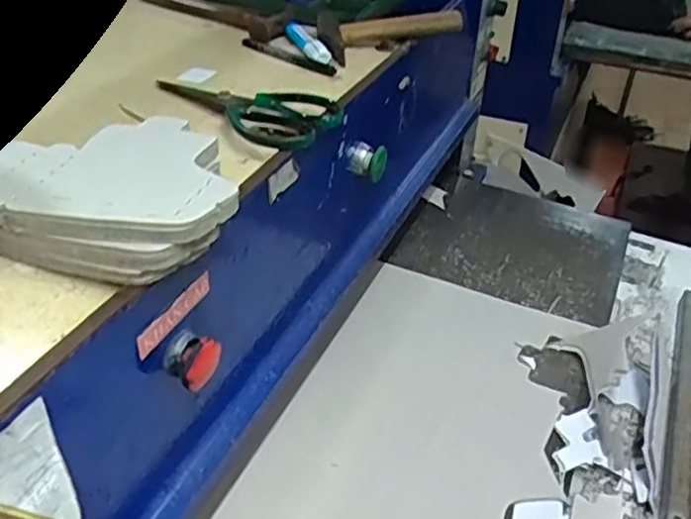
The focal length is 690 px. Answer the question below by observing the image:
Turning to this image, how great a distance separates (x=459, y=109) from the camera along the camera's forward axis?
3.508 feet

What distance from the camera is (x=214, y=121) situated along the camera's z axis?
62.9 centimetres

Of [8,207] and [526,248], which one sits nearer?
[8,207]

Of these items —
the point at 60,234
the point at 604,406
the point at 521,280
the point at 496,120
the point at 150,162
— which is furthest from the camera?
the point at 496,120

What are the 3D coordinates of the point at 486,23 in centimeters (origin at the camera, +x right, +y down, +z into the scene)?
(21.8, -36.5, 106.2)

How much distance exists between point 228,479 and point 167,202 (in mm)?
259

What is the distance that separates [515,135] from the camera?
1.78m

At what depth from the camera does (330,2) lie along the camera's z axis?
0.87m

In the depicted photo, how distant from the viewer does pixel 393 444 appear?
78.5 centimetres

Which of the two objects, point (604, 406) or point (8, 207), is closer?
point (8, 207)

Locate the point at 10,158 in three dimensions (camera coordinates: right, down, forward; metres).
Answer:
(-0.237, -0.071, 0.485)

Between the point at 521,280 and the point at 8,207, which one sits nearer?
the point at 8,207

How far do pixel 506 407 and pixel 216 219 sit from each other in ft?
1.62

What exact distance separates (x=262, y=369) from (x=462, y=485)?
0.974 feet

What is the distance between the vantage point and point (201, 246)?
0.44 m

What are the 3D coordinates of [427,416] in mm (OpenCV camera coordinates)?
(95, 182, 796)

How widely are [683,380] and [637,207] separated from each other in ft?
6.72

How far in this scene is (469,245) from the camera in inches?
40.45

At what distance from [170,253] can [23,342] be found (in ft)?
0.32

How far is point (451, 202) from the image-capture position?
1129mm

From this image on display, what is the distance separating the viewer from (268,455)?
28.83 inches

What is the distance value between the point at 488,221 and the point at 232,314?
60.6 centimetres

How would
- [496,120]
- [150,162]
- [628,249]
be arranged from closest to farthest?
[150,162]
[628,249]
[496,120]
